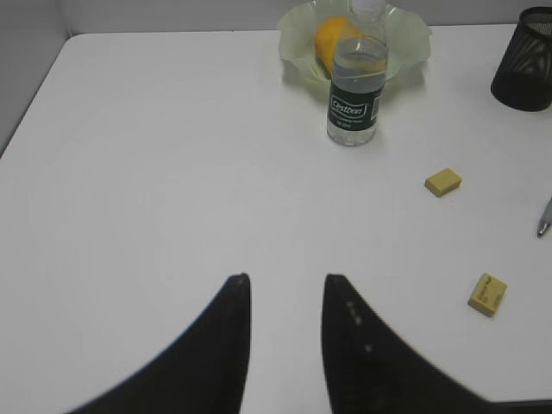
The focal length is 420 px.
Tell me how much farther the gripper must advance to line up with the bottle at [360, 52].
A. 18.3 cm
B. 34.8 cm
B

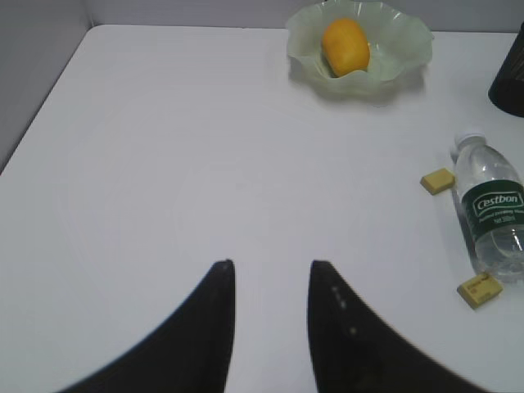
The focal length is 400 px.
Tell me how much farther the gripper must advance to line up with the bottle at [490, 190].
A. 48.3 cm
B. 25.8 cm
B

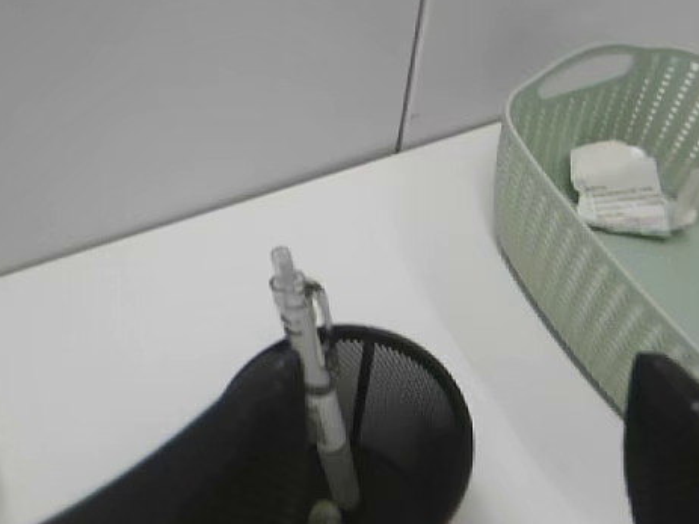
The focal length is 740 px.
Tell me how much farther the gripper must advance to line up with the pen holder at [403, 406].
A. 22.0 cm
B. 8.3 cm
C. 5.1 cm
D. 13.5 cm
D

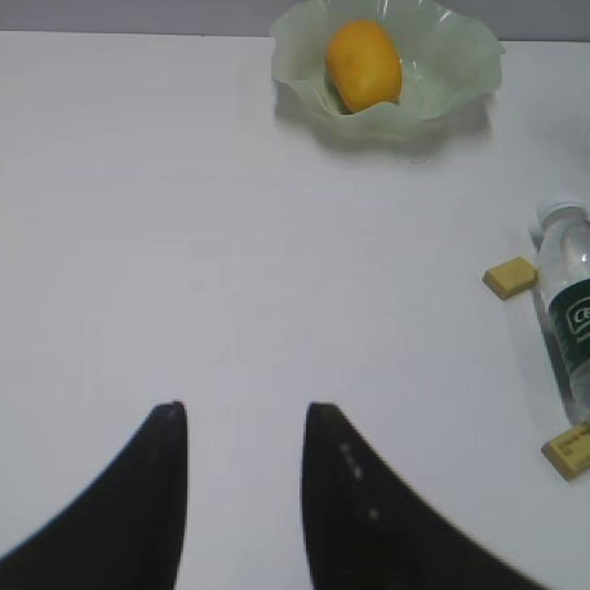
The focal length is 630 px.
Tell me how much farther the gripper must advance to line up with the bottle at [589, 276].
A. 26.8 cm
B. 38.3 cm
A

